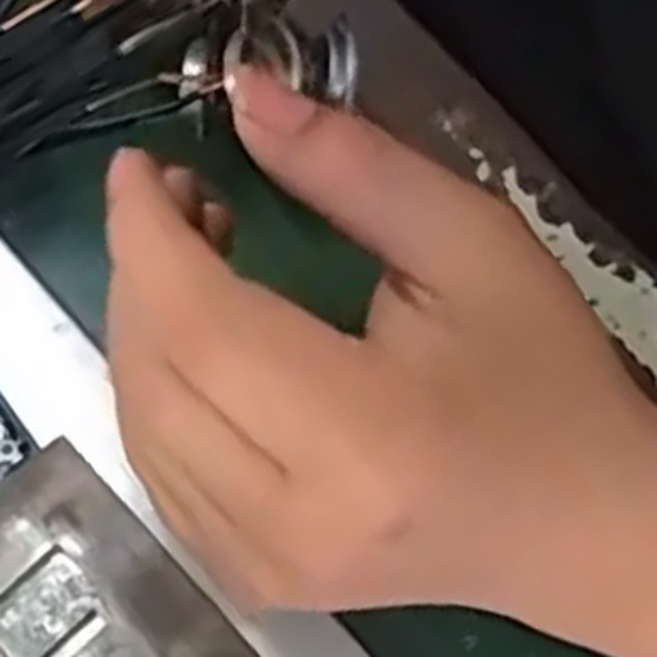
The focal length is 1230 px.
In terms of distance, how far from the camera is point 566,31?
371 mm

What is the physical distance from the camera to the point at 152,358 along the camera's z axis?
22.9cm

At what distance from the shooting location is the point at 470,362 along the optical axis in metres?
0.23

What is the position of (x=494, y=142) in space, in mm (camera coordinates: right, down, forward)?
(48, -55, 374)

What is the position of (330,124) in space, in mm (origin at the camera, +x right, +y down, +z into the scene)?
(0, -38, 234)

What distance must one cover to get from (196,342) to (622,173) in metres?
0.20

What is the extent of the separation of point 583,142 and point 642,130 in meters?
0.02

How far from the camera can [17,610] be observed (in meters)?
0.29

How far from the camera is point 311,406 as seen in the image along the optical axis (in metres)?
0.22

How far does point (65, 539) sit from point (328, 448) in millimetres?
105

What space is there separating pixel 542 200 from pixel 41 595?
184 millimetres

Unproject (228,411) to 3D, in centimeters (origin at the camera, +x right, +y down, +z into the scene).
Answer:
(-1.8, 1.5, 22.3)

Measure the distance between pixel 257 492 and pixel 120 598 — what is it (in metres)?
0.09

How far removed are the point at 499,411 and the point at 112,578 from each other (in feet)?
0.38

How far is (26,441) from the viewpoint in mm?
315

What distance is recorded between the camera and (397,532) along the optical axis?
22.3cm

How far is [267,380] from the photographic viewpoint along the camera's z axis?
21.9cm

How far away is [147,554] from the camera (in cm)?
29.5
